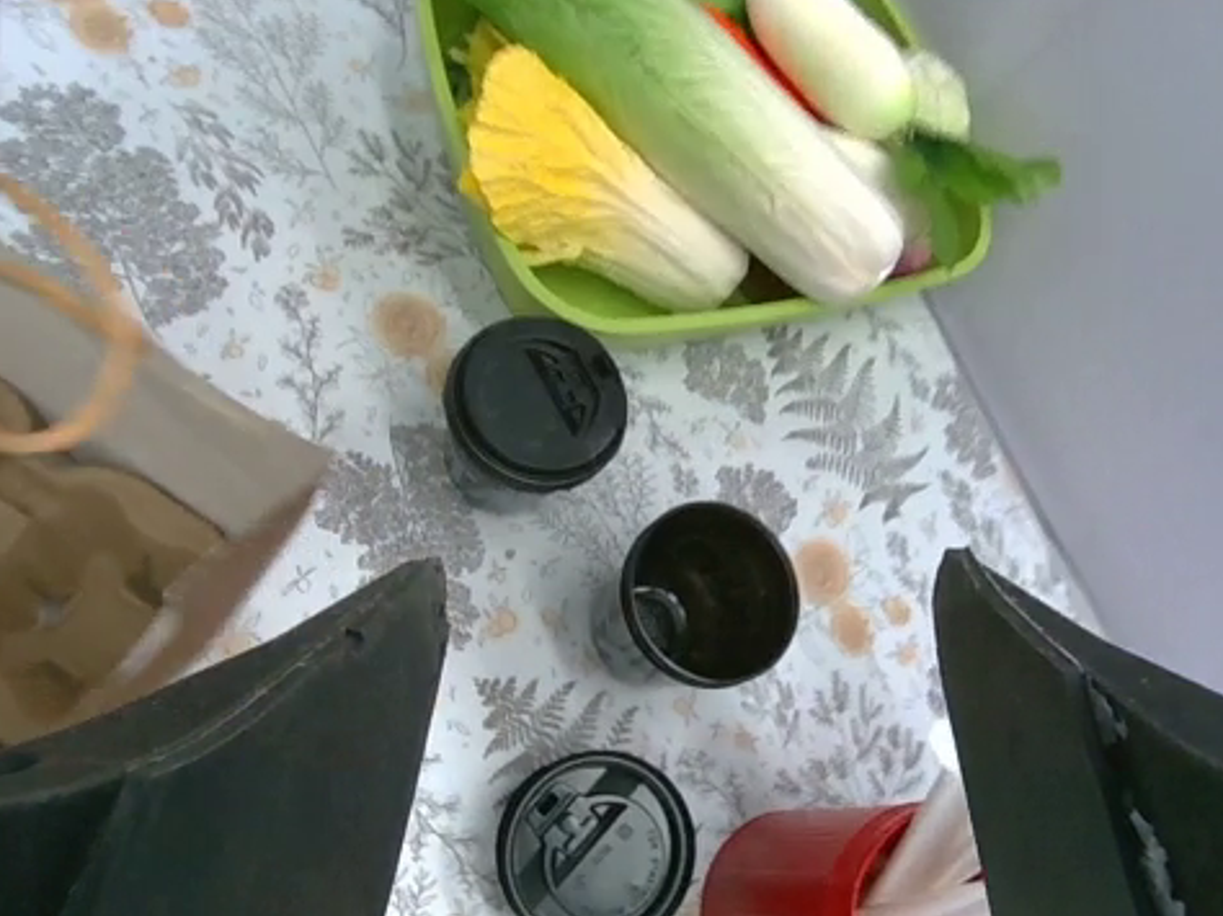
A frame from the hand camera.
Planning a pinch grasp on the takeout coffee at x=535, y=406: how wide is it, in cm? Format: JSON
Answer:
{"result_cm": 8.7}
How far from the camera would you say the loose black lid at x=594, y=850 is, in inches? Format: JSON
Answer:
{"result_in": 19.2}
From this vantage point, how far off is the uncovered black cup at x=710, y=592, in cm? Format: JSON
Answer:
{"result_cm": 55.2}
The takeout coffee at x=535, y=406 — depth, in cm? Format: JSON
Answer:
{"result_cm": 48.3}
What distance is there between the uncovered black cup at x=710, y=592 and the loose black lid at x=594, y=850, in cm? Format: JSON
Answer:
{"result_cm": 14.4}
